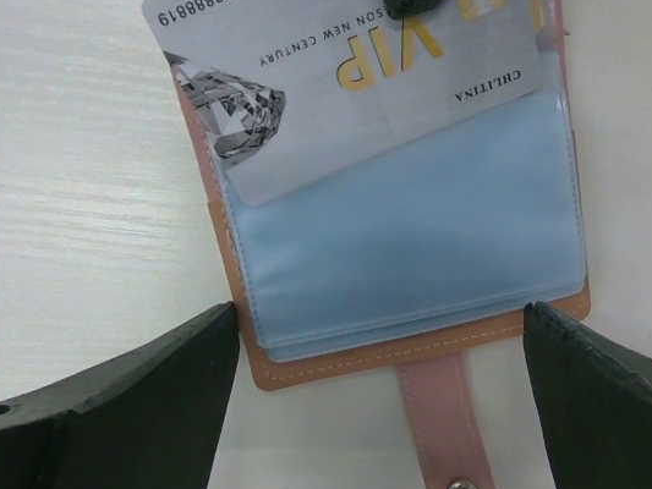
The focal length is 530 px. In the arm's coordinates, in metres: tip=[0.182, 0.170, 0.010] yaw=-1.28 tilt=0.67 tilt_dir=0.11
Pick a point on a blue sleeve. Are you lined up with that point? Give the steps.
Blue sleeve: at (418, 238)
Spot straight below the gripper: (378, 311)
Offset right in the image ~ 0.010 m
Offset up in the image ~ 0.021 m
Image right, in the arm's axes = (cos(yaw), sin(yaw)) = (cos(-1.28), sin(-1.28)) = (0.287, -0.958)
Image up, in the arm's axes = (-sin(yaw), cos(yaw)) = (0.958, 0.287)
Move = offset right * image right + offset up * image up = 0.010 * (0.287, -0.958) + 0.021 * (0.958, 0.287) = (0.023, -0.004) m
New position = tip + move = (0.182, 0.170) + (0.023, -0.004) = (0.205, 0.166) m
Distance to move = sqrt(0.023**2 + (-0.004)**2) = 0.023 m
Lined up (within 0.02 m)? 0.023 >= 0.02, so no
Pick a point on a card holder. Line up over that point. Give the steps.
Card holder: at (406, 274)
Spot straight below the gripper: (378, 311)
Offset right in the image ~ 0.008 m
Offset up in the image ~ 0.011 m
Image right, in the arm's axes = (cos(yaw), sin(yaw)) = (cos(-1.28), sin(-1.28)) = (0.287, -0.958)
Image up, in the arm's axes = (-sin(yaw), cos(yaw)) = (0.958, 0.287)
Move = offset right * image right + offset up * image up = 0.008 * (0.287, -0.958) + 0.011 * (0.958, 0.287) = (0.013, -0.005) m
New position = tip + move = (0.182, 0.170) + (0.013, -0.005) = (0.195, 0.165) m
Distance to move = sqrt(0.013**2 + (-0.005)**2) = 0.014 m
Lined up already (within 0.02 m)? 0.014 < 0.02, so yes
